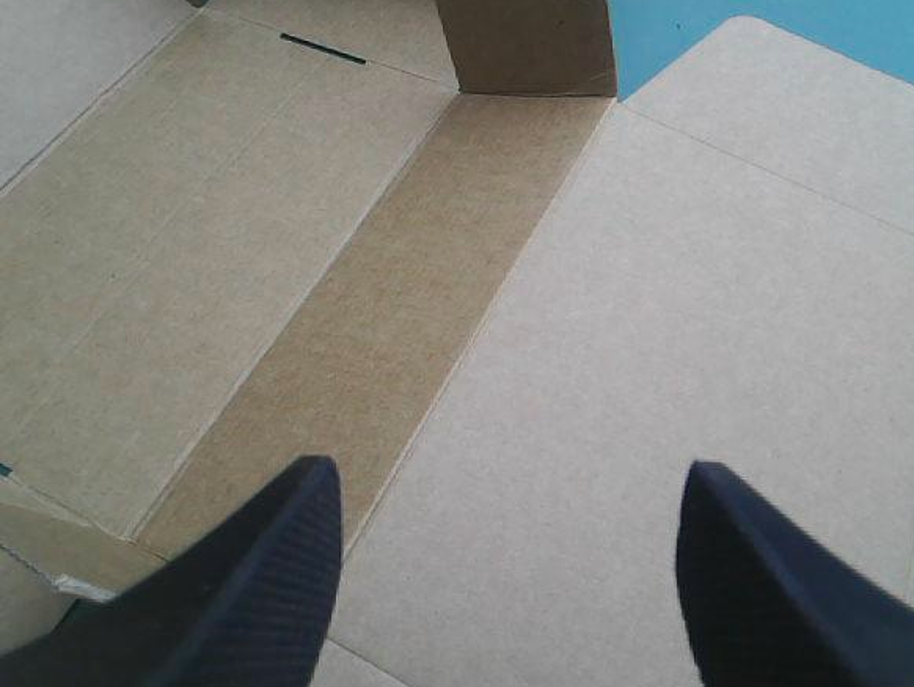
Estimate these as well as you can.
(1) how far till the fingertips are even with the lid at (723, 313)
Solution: Along the gripper's pointing direction, the lid at (723, 313) lies ahead of the fingertips by 22.2 cm.
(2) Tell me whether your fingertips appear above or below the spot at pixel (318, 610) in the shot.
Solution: The fingertips appear above the spot at pixel (318, 610) in the shot.
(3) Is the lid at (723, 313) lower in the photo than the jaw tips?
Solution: No.
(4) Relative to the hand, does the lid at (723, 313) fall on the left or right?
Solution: With the gripper as reference, the lid at (723, 313) sits to the right.
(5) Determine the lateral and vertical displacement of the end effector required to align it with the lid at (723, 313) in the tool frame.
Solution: The in-plane displacement from the gripper axis to the lid at (723, 313) amounts to 9.7 cm right and 5.1 cm down.
